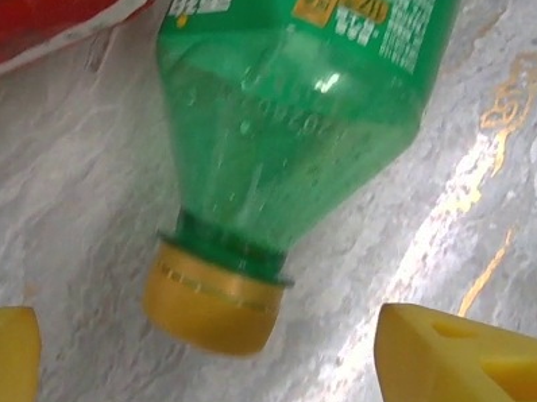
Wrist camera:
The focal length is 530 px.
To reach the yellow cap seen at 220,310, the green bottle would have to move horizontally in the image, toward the left.
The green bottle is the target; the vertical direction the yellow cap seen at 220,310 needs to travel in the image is up.
